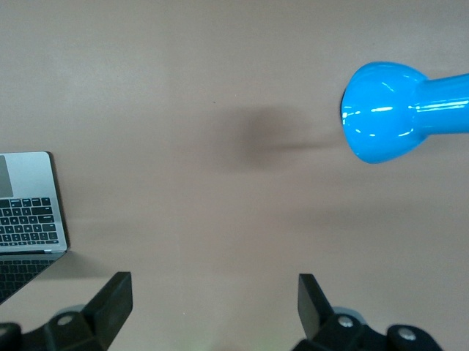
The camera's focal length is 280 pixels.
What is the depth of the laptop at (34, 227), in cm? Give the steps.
Real size ≈ 23.4 cm
Edges: (34, 152), (34, 277)
Apparent size = 277 - 152 = 125 px
Distance from the camera = focal length × real size / apparent size = 280 × 23.4 / 125 = 52.4 cm
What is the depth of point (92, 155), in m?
0.556
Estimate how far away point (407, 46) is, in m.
0.526
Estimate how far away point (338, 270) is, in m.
0.622
